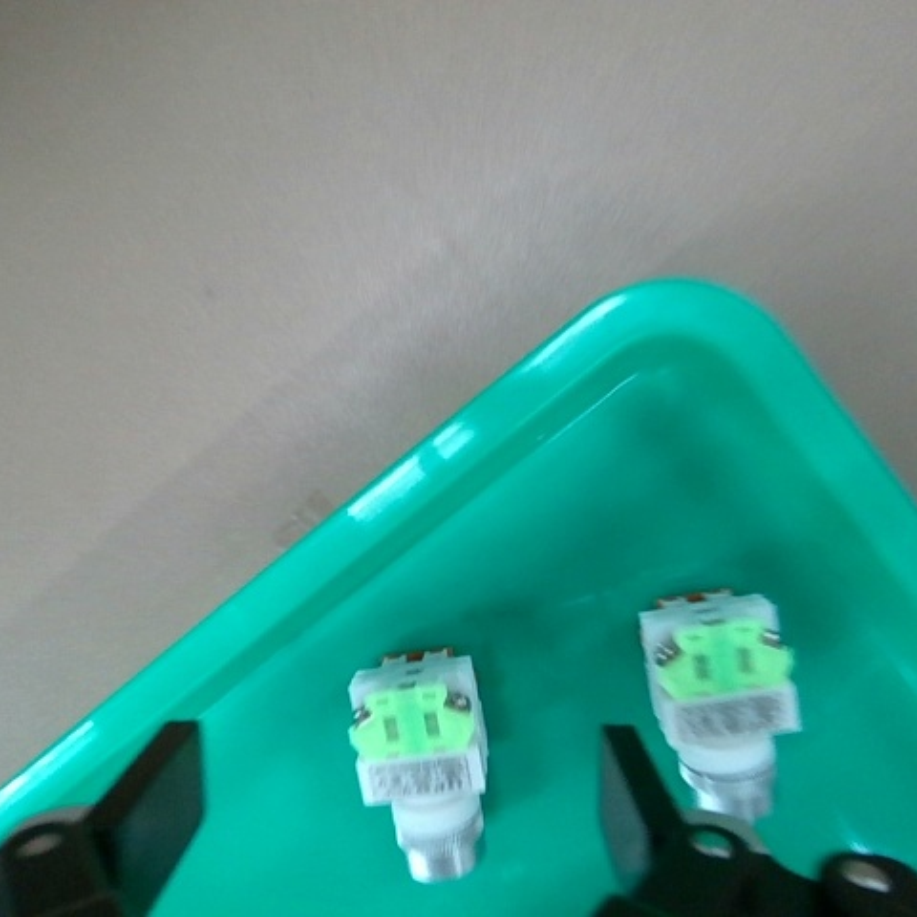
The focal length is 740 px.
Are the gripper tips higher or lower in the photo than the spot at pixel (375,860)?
Higher.

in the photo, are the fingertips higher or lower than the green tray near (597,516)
Lower.

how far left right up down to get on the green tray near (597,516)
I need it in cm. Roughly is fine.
Right 6 centimeters, then up 4 centimeters.

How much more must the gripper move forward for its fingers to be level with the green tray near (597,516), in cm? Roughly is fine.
7 centimeters.

